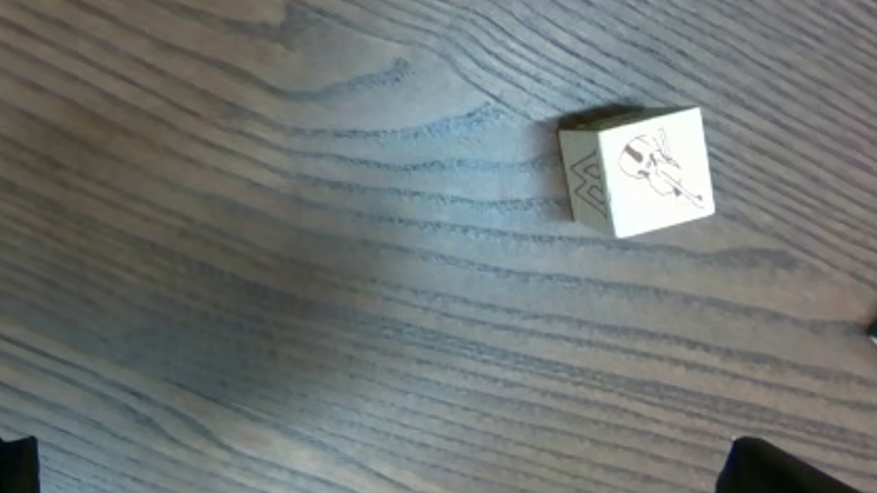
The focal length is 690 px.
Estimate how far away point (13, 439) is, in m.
0.21
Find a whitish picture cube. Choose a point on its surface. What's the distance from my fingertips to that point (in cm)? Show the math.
Where the fingertips would meet: pixel (343, 475), depth ≈ 9.5 cm
Whitish picture cube: pixel (639, 171), depth ≈ 18.8 cm
Ahead = object depth - fingertip depth = 18.8 - 9.5 = 9.3 cm
Right of the fingertips ≈ 8.0 cm
Down from the fingertips ≈ -5.1 cm
Total distance = √(ahead² + right² + down²) = √(9.3² + 8.0² + (-5.1)²) = 13.3 cm
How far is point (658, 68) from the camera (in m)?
0.21
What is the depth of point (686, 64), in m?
0.22
